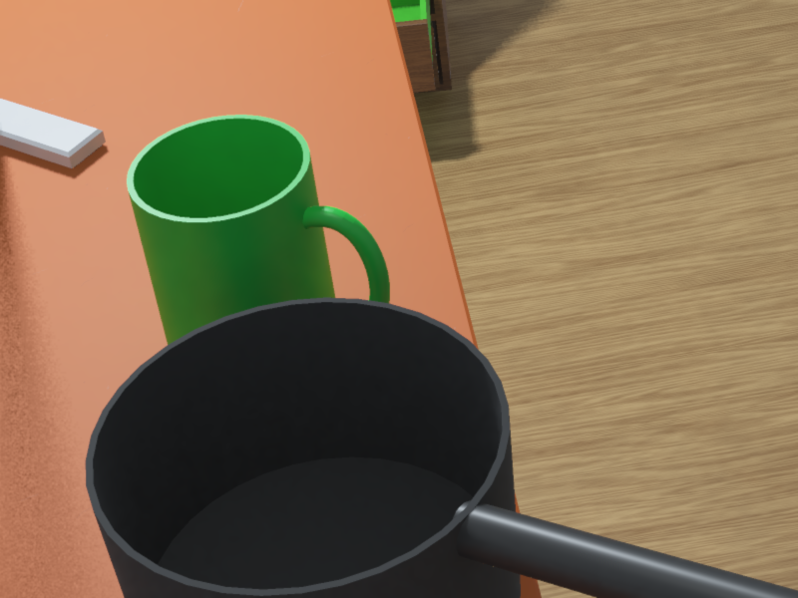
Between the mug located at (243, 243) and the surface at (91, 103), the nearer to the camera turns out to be the mug located at (243, 243).
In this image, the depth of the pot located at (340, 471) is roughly 833 mm.
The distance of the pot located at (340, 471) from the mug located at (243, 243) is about 114 mm.
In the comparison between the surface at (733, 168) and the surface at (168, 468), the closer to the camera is the surface at (168, 468).
